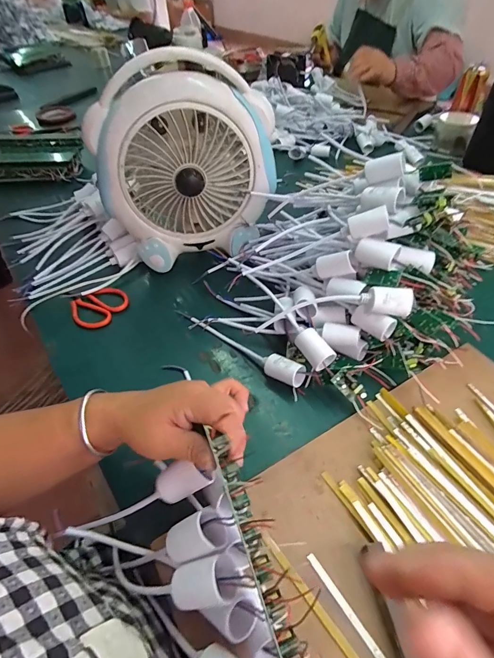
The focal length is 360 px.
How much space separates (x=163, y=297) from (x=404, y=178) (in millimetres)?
376

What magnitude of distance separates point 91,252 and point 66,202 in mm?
203

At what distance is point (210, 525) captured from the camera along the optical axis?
269 mm

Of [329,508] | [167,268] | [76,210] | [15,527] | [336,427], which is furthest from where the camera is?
[76,210]

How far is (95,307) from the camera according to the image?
1.744 feet

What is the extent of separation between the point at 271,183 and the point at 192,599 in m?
0.504

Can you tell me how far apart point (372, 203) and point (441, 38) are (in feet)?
3.202

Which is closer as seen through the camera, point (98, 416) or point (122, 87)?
point (98, 416)

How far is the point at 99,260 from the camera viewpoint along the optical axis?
23.97 inches

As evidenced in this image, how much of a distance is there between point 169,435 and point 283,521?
0.146 m

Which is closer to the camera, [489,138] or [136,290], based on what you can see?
[136,290]

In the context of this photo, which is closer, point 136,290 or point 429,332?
point 429,332

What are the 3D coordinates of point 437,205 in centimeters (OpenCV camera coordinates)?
(20.5, -13.3, 38.2)

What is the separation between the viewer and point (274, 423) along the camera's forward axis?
406 mm

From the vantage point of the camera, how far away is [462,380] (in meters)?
0.423

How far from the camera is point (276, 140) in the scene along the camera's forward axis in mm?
870

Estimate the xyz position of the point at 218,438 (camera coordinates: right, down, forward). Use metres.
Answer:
(-0.021, 0.078, 0.255)

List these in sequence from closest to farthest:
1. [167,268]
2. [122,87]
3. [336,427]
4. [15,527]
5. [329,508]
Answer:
[15,527] < [329,508] < [336,427] < [122,87] < [167,268]

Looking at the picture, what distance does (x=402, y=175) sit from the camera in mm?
416

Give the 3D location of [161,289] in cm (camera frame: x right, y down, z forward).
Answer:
(-14.0, -6.4, 58.2)

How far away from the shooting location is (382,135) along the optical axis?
841 millimetres

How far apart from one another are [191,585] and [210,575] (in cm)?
1.8

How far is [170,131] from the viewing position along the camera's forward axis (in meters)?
0.481
